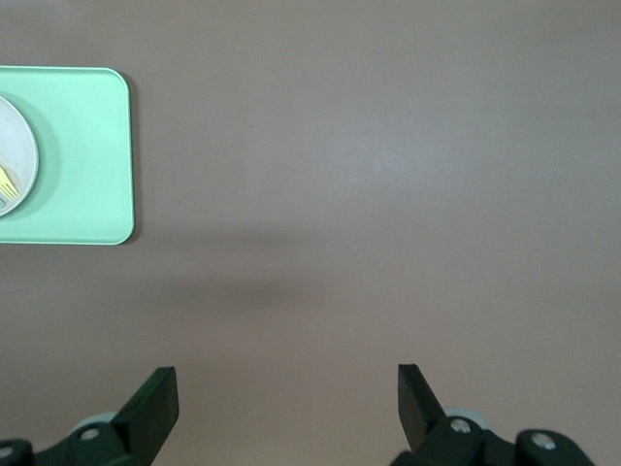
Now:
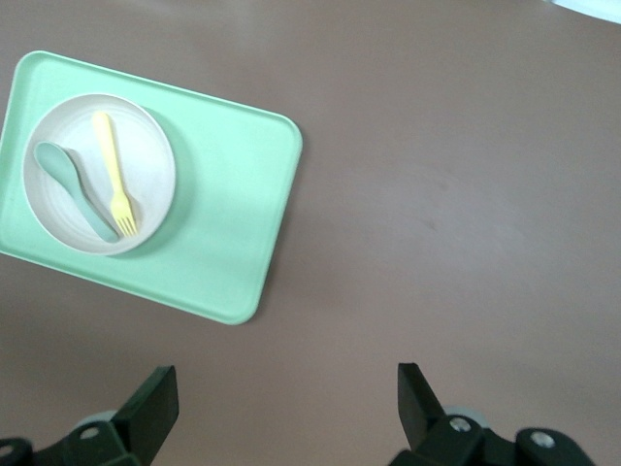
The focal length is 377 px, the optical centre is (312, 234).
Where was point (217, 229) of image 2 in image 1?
[84, 174]
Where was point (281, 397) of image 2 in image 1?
[175, 292]
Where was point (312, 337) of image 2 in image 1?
[184, 238]
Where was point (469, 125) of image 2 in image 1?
[253, 37]
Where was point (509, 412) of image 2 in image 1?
[348, 253]
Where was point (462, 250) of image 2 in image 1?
[276, 138]
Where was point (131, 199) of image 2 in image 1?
[6, 169]
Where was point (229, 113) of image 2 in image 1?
[63, 77]
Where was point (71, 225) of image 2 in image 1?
out of view
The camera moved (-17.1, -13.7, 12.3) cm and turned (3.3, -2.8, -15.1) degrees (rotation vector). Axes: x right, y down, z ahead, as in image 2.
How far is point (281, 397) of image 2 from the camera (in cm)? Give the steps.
Match in image 1: (175, 292)
Lens distortion: small
Without the rotation = (175, 292) rotated by (-3.3, 2.8, 15.1) degrees = (181, 278)
Disparity in y = 278 - 397 = -119 px
Pixels from centre = 278 - 234 = 44 px
Depth = (focal length × move down - pixels from centre × move ahead) / disparity = (377 × (-13.7) - 44 × 12.3) / (-119) = (-5164.9 - 541.2) / (-119) = -5706.1 / (-119) = 48.0 cm
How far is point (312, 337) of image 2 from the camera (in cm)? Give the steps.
Match in image 1: (184, 238)
Lens distortion: small
Without the rotation = (184, 238) rotated by (-3.3, 2.8, 15.1) degrees = (205, 229)
Disparity in y = 229 - 337 = -108 px
Pixels from centre = 229 - 234 = -5 px
Depth = (focal length × move down - pixels from centre × move ahead) / disparity = (377 × (-13.7) - (-5) × 12.3) / (-108) = (-5164.9 - (-61.5)) / (-108) = -5103.4 / (-108) = 47.3 cm
